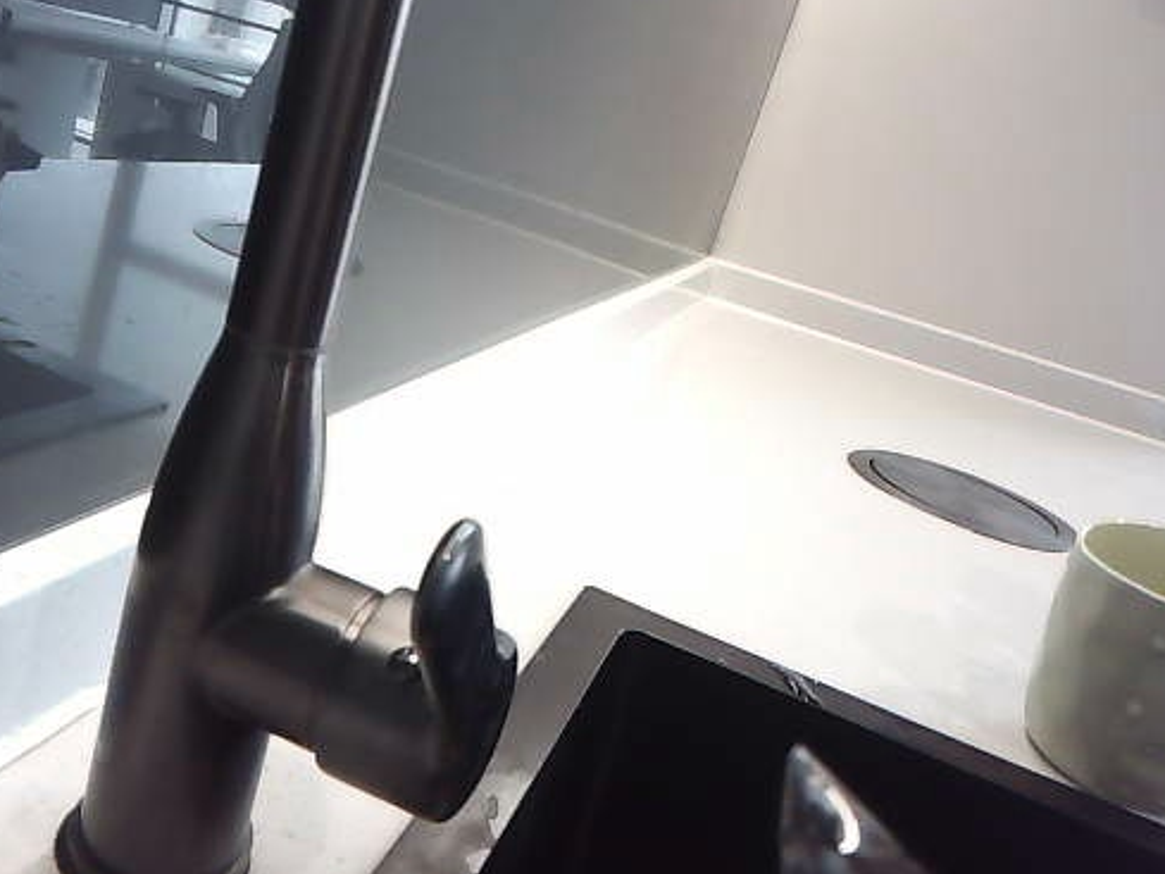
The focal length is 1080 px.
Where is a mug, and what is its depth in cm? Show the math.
Pixel: (1116, 689)
Edge pixels: (1113, 522), (1113, 798)
Apparent size = 798 - 522 = 276 px
Real size ≈ 12.1 cm
Distance = focal length · real size / apparent size = 1080 · 12.1 / 276 = 47.3 cm
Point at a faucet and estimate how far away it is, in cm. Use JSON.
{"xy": [246, 641], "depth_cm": 24.0}
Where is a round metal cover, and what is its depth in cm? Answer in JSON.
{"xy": [942, 491], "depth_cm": 81.1}
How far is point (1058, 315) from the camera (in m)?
1.25
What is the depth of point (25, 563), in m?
0.29
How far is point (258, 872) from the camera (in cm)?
28.2
